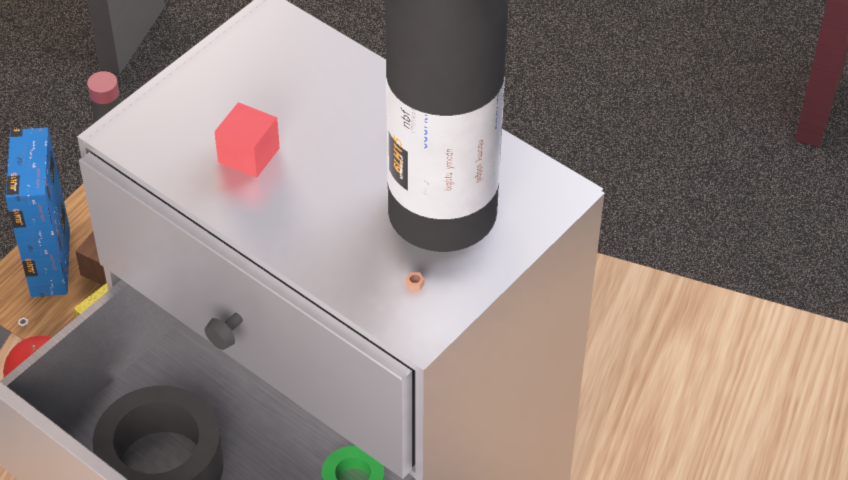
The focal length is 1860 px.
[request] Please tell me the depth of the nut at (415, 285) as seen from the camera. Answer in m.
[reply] 1.44 meters.
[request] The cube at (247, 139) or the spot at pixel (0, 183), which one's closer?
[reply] The cube at (247, 139).
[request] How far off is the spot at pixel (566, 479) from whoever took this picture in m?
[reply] 1.83 meters.
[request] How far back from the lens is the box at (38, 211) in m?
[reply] 1.91 meters.
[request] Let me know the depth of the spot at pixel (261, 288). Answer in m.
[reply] 1.47 meters.
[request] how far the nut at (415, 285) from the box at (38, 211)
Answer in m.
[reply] 0.61 meters.
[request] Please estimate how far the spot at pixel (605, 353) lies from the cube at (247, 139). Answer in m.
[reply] 0.62 meters.
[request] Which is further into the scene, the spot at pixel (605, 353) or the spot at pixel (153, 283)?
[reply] The spot at pixel (605, 353).
